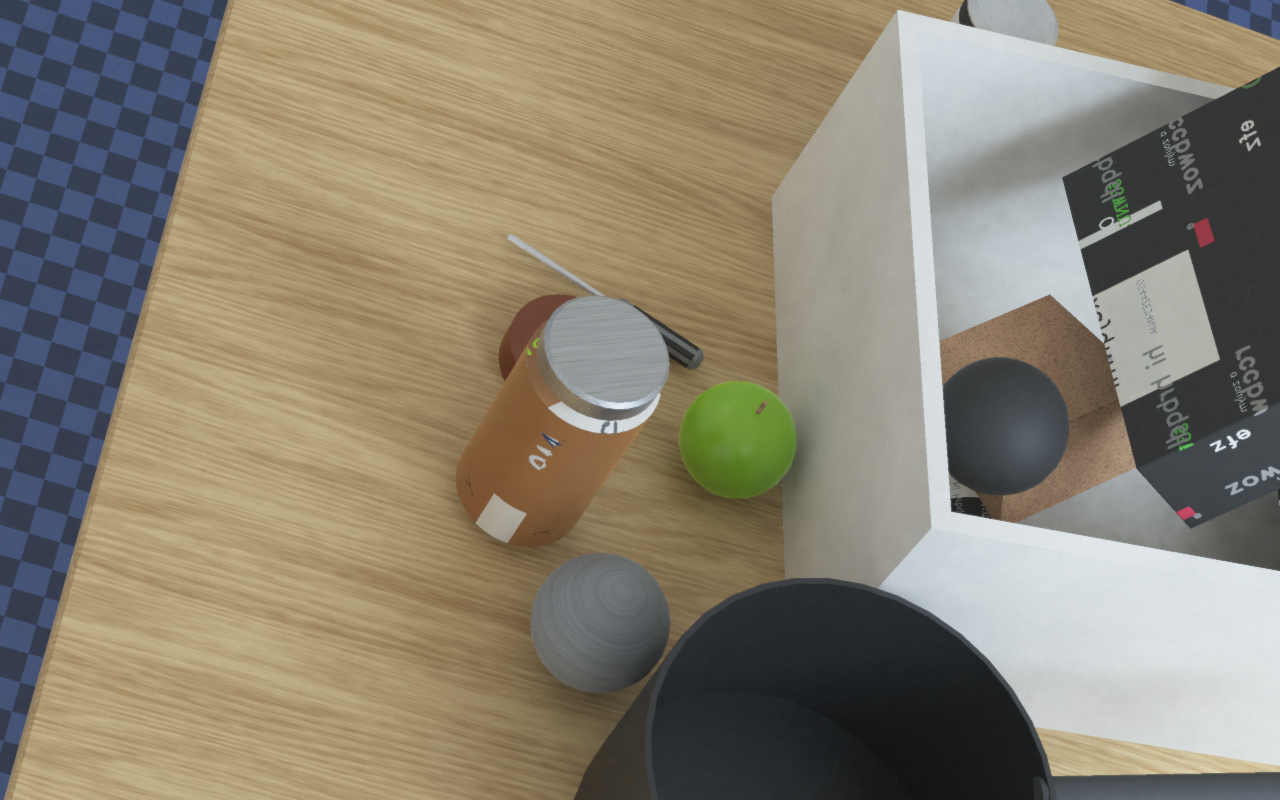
Seen from the camera, the jar at (562, 420) lies at a depth of 4.4 ft.
The depth of the ball at (1003, 426) is 4.6 ft.
As the crow flies, the jar at (562, 420) to point (388, 30) is 1.1 ft.
The estimated depth of point (204, 489) from the camera is 4.6 ft.
